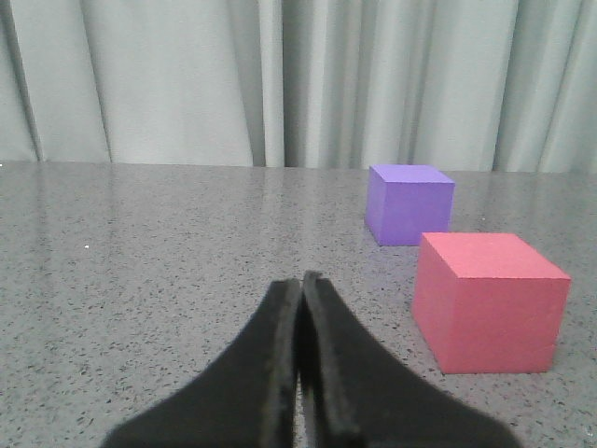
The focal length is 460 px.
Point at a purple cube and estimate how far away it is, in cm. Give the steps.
Pixel: (409, 196)
Endpoints: (367, 204), (451, 206)
Apparent size = √((451 - 367)² + (206 - 204)²) = 84 px
True size ≈ 7.9 cm
Depth = focal length · true size / apparent size = 460 · 7.9 / 84 = 43.3 cm
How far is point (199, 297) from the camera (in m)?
0.316
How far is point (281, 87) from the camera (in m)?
0.631
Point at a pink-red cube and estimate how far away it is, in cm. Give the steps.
Pixel: (490, 299)
Endpoints: (413, 302), (564, 304)
Apparent size = √((564 - 413)² + (304 - 302)²) = 151 px
True size ≈ 8.5 cm
Depth = focal length · true size / apparent size = 460 · 8.5 / 151 = 25.9 cm
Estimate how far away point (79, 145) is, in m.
0.635
